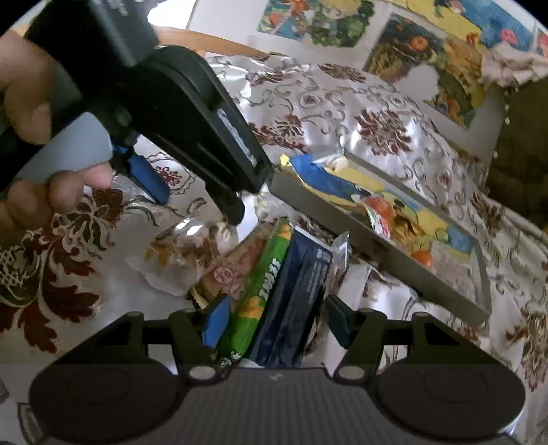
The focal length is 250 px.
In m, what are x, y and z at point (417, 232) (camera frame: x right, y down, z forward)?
(0.225, -0.007, 0.364)

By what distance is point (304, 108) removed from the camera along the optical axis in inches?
21.14

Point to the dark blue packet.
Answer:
[296, 297]

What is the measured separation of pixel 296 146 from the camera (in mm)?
504

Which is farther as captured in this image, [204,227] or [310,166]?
[310,166]

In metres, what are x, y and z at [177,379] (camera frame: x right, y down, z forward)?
(-0.024, 0.034, 0.050)

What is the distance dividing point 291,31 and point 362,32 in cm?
33.3

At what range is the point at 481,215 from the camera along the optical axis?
51.7 centimetres

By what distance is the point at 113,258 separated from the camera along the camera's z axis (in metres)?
0.161

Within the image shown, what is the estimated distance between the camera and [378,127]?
0.560m

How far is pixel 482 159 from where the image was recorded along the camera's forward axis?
82.9cm

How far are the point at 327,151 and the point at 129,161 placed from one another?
16.00 inches

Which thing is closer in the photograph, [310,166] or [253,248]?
[253,248]

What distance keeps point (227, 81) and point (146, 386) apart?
0.630 m

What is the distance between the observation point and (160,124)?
9.5 cm

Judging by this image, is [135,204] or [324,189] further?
[324,189]

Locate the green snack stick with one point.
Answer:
(261, 290)

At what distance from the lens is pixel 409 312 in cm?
23.0

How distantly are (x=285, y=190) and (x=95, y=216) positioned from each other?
235 millimetres
